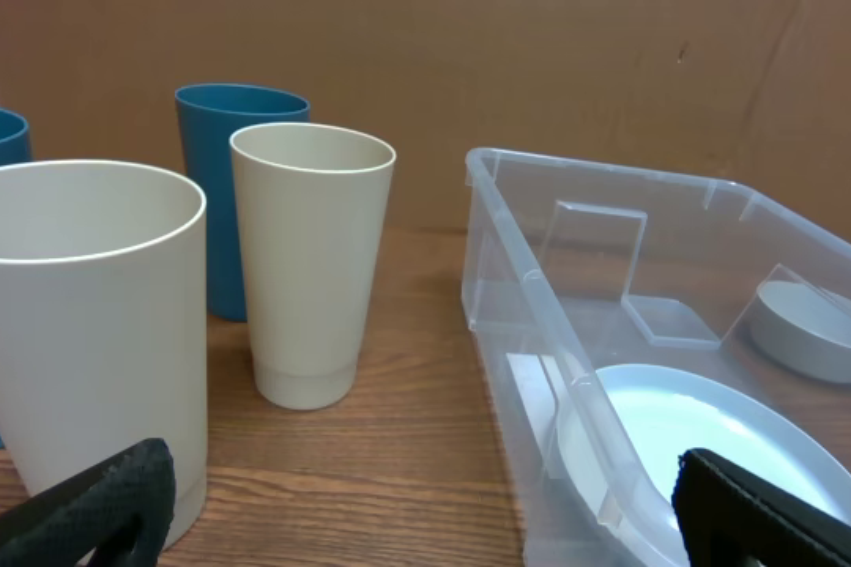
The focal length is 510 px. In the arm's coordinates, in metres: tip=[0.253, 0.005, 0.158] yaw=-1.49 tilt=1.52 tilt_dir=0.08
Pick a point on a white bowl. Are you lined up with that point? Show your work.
White bowl: pixel (828, 339)
Where the gripper would land, going straight down: below the picture
Gap right in the picture: about 0.318 m
Gap up in the picture: about 0.248 m
Picture right, in the arm's axes = (cos(yaw), sin(yaw)) = (cos(-1.49), sin(-1.49)) = (0.081, -0.997)
Picture up, in the arm's axes = (-sin(yaw), cos(yaw)) = (0.997, 0.081)
Move = gap right * picture right + gap up * picture up = 0.318 * (0.081, -0.997) + 0.248 * (0.997, 0.081) = (0.273, -0.297) m
Target = tip + move = (0.253, 0.005) + (0.273, -0.297) = (0.526, -0.292) m
Distance to move = sqrt(0.273^2 + (-0.297)^2) = 0.403 m
Lined up (within 0.02 m)? 0.403 >= 0.02, so no
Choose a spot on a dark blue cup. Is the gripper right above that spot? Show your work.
Dark blue cup: pixel (226, 117)
Where the gripper would land, going straight down: below the picture
Gap right in the picture: about -0.127 m
Gap up in the picture: about 0.257 m
Picture right, in the arm's axes = (cos(yaw), sin(yaw)) = (cos(-1.49), sin(-1.49)) = (0.081, -0.997)
Picture up, in the arm's axes = (-sin(yaw), cos(yaw)) = (0.997, 0.081)
Move = gap right * picture right + gap up * picture up = -0.127 * (0.081, -0.997) + 0.257 * (0.997, 0.081) = (0.246, 0.147) m
Target = tip + move = (0.253, 0.005) + (0.246, 0.147) = (0.499, 0.152) m
Distance to move = sqrt(0.246^2 + 0.147^2) = 0.287 m
Lined up (within 0.02 m)? 0.287 >= 0.02, so no
